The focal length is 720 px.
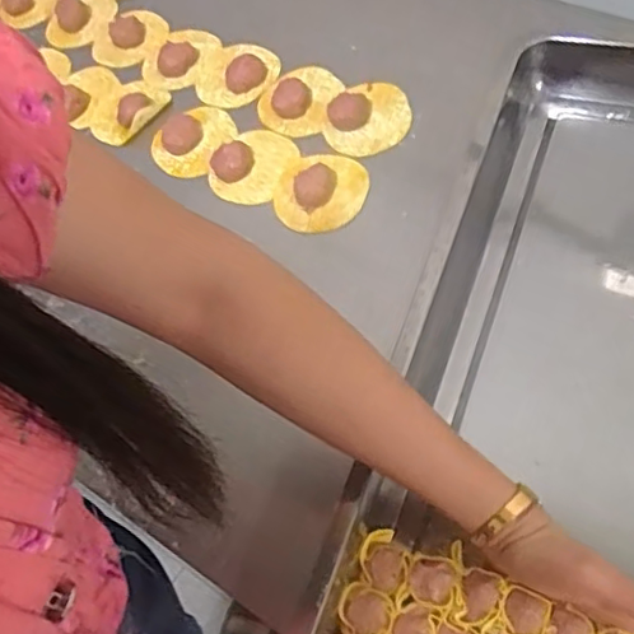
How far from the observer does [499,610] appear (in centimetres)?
42.1

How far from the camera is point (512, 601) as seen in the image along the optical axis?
42.0 centimetres

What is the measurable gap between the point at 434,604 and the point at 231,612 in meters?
0.928

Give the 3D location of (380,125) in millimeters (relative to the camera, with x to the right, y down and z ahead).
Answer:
(58, -174, 667)

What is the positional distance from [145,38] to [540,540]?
2.146ft

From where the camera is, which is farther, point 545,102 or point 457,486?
point 545,102

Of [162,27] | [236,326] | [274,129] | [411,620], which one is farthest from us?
[162,27]

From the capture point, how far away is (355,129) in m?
0.668

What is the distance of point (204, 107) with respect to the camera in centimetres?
71.6

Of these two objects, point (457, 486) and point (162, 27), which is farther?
point (162, 27)

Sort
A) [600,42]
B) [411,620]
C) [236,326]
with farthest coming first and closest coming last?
[600,42] → [411,620] → [236,326]

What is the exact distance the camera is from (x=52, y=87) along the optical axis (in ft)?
0.890

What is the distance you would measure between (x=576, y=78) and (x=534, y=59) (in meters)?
0.039

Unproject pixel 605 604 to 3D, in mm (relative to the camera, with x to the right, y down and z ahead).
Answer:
(147, 147, 362)

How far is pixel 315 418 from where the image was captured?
15.73 inches

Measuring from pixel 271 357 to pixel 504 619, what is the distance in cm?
21.0

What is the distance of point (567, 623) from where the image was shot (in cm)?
40.6

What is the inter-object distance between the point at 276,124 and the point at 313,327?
1.192 ft

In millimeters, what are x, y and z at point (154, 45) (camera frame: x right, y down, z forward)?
(-171, -286, 781)

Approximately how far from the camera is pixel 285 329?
380 mm

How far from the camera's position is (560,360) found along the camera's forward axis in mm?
522

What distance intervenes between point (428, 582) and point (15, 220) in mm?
311

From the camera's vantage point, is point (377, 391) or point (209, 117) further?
point (209, 117)
